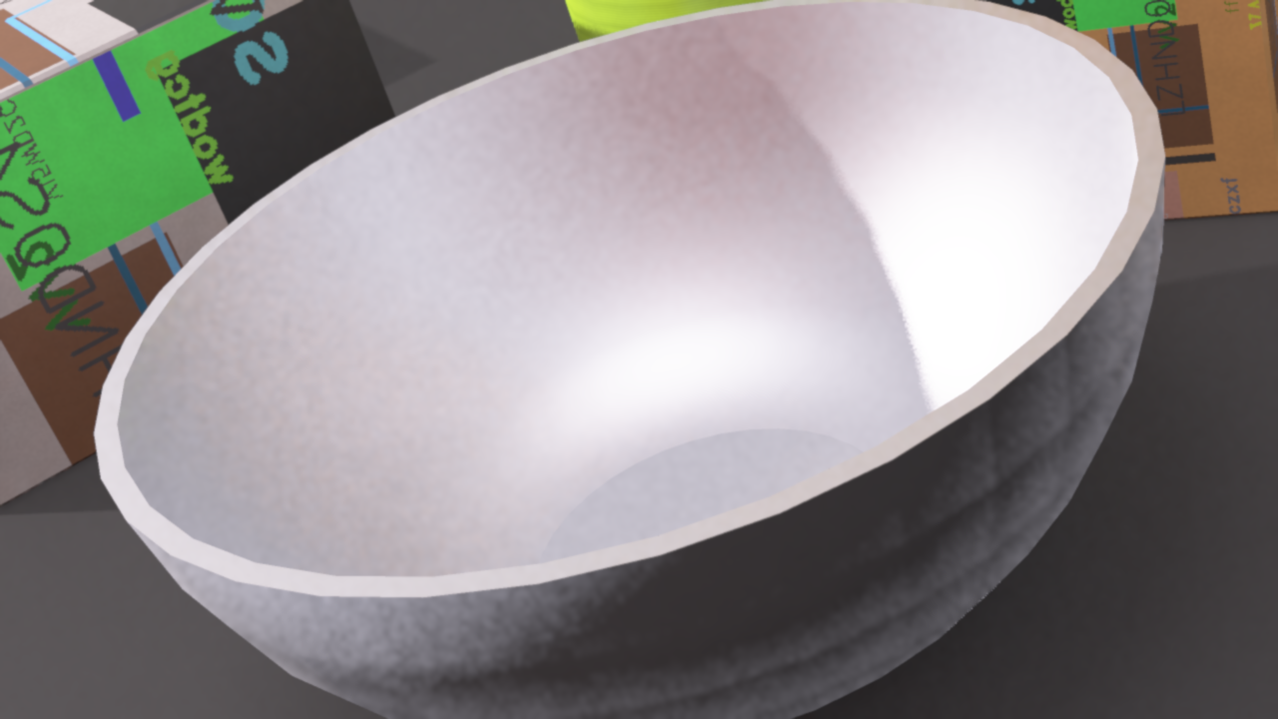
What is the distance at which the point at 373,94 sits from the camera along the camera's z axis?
13.47 inches

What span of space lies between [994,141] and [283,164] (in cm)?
14.7

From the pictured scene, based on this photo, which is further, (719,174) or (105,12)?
(105,12)

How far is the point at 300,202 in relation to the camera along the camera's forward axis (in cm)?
26.8

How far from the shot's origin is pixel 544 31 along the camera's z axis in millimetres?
459

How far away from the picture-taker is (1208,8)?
270mm

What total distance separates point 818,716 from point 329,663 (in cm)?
6.7

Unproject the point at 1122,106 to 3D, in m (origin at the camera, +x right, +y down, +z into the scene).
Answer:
(0.059, -0.031, 0.213)

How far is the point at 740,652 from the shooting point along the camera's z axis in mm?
177

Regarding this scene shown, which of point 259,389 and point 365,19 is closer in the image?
point 259,389

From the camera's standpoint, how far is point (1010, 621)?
0.225 meters

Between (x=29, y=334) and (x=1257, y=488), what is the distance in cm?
21.4

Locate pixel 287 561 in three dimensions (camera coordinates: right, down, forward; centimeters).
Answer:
(-4.8, 2.8, 23.8)

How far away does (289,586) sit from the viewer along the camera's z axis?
17.8 centimetres

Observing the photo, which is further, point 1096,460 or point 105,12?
point 105,12

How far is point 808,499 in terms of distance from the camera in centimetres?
16.5

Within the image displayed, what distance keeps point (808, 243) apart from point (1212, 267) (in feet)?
0.212
